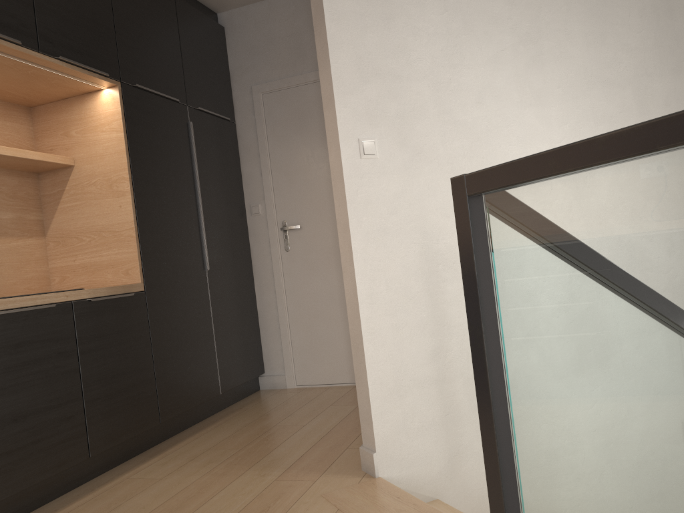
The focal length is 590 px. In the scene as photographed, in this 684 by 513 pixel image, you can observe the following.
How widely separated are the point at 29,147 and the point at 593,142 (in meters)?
3.09

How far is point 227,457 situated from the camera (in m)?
2.74

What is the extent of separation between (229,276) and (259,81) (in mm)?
1388

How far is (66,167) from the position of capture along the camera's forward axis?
3180 mm

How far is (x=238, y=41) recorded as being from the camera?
4186mm

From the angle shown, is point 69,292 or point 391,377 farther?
point 69,292

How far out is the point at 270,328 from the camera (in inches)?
164

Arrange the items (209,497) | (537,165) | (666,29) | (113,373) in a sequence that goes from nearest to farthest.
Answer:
(537,165)
(209,497)
(113,373)
(666,29)

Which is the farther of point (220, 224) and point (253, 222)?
point (253, 222)

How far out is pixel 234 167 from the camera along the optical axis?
4.11 meters

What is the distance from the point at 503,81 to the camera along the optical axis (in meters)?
2.65

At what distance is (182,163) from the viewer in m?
3.52

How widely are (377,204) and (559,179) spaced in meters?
1.26

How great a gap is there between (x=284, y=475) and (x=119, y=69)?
2.18m

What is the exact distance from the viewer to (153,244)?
10.4 feet

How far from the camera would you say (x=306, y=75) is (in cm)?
401

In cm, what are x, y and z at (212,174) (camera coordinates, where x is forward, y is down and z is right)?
(383, -53, -84)

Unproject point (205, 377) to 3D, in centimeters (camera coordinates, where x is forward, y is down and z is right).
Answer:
(349, 71, -81)

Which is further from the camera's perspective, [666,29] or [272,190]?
[272,190]

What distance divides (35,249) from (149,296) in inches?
27.0

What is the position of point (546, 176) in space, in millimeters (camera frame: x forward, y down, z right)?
(1103, -149, 380)

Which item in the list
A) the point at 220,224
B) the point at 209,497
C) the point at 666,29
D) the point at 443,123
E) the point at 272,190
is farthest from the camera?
the point at 272,190

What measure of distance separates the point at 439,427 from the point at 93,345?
1.58 meters
